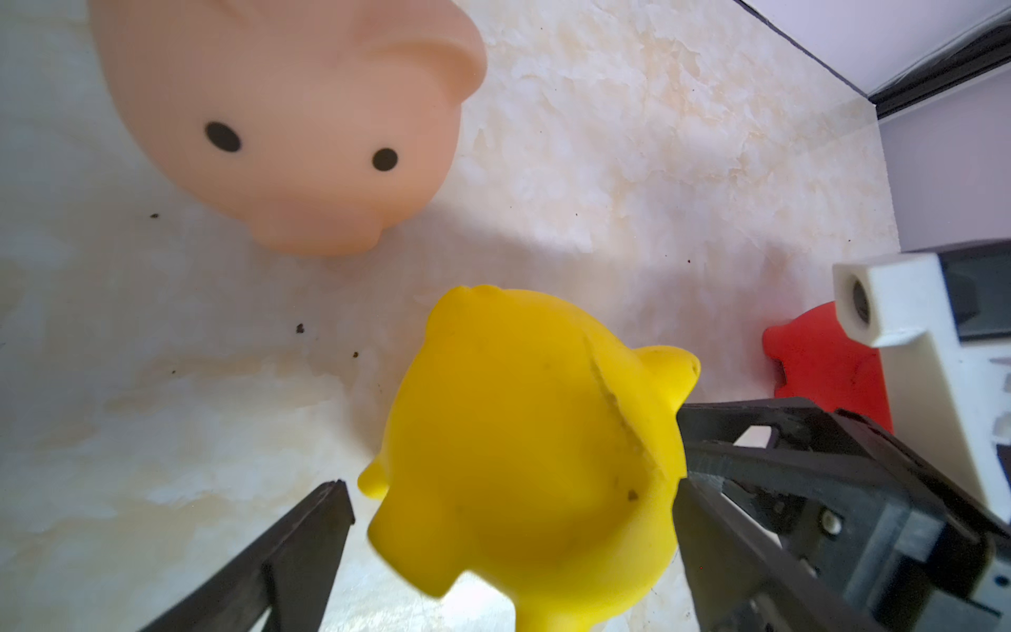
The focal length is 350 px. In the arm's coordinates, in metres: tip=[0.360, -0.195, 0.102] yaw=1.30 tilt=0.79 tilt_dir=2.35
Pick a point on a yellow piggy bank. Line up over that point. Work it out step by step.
Yellow piggy bank: at (524, 472)
Going straight down, the gripper lands at: (509, 503)
Error right in the image ~ 0.004 m
Error up in the image ~ 0.008 m
Image right, in the arm's axes = (cos(yaw), sin(yaw)) = (cos(1.30), sin(1.30)) = (0.267, 0.964)
Image up, in the arm's axes = (-sin(yaw), cos(yaw)) = (-0.964, 0.267)
Move = error right * image right + error up * image up = 0.004 * (0.267, 0.964) + 0.008 * (-0.964, 0.267) = (-0.007, 0.006) m
Target = tip + move = (0.360, -0.195) + (-0.007, 0.006) = (0.353, -0.189) m
Length of the move = sqrt((-0.007)**2 + 0.006**2) = 0.009 m
Already lined up (within 0.02 m)? 0.009 < 0.02, so yes
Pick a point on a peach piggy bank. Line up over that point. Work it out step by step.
Peach piggy bank: at (289, 106)
Going straight down, the gripper lands at: (509, 503)
Error right in the image ~ -0.060 m
Error up in the image ~ 0.092 m
Image right, in the arm's axes = (cos(yaw), sin(yaw)) = (cos(1.30), sin(1.30)) = (0.267, 0.964)
Image up, in the arm's axes = (-sin(yaw), cos(yaw)) = (-0.964, 0.267)
Move = error right * image right + error up * image up = -0.060 * (0.267, 0.964) + 0.092 * (-0.964, 0.267) = (-0.105, -0.033) m
Target = tip + move = (0.360, -0.195) + (-0.105, -0.033) = (0.255, -0.228) m
Length of the move = sqrt((-0.105)**2 + (-0.033)**2) = 0.110 m
Already lined up (within 0.02 m)? 0.110 >= 0.02, so no
